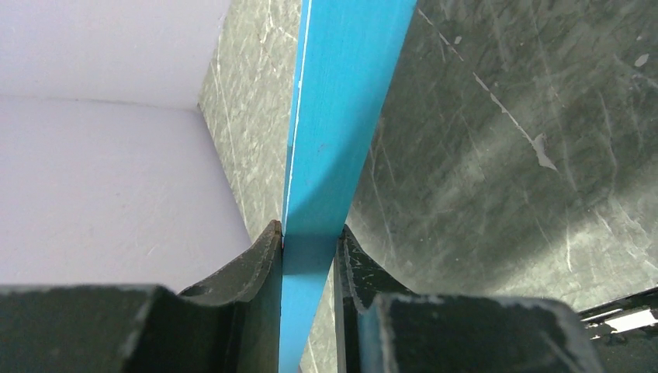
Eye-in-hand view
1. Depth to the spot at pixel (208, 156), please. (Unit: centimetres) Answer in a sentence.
In camera coordinates, the spot at pixel (208, 156) has a depth of 78.6 cm.
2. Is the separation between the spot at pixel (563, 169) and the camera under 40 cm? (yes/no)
yes
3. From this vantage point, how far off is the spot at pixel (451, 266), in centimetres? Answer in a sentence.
The range from the camera to the spot at pixel (451, 266) is 35.0 cm.
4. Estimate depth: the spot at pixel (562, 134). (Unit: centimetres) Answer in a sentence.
The spot at pixel (562, 134) sits 26.6 cm from the camera.
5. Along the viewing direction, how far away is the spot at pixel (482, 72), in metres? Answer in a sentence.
Measured from the camera, the spot at pixel (482, 72) is 0.309 m away.
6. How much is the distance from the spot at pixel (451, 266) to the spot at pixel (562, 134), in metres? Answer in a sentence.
The estimated distance from the spot at pixel (562, 134) to the spot at pixel (451, 266) is 0.162 m.
